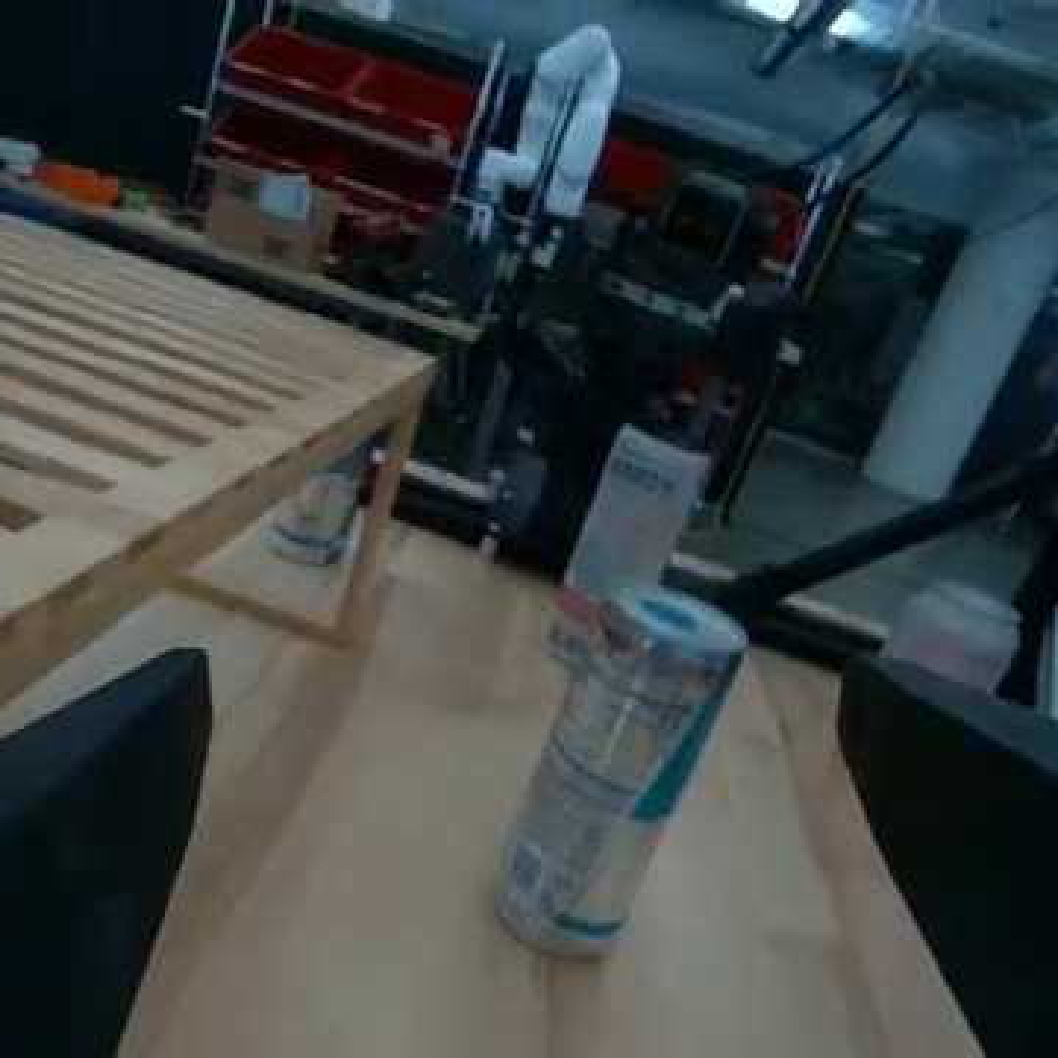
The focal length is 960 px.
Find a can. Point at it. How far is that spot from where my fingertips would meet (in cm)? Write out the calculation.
Where the fingertips would meet: at (541, 704), depth ~ 11.0 cm
Can: at (645, 695), depth ~ 32.0 cm
Ahead = object depth - fingertip depth = 32.0 - 11.0 = 21.0 cm
Right of the fingertips ~ 5.4 cm
Down from the fingertips ~ 3.4 cm
Straight-line distance = sqrt(ahead**2 + right**2 + down**2) = sqrt(21.0**2 + 5.4**2 + 3.4**2) = 21.9 cm
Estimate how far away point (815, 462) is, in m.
5.096
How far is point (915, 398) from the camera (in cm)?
501.4
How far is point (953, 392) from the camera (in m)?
4.916
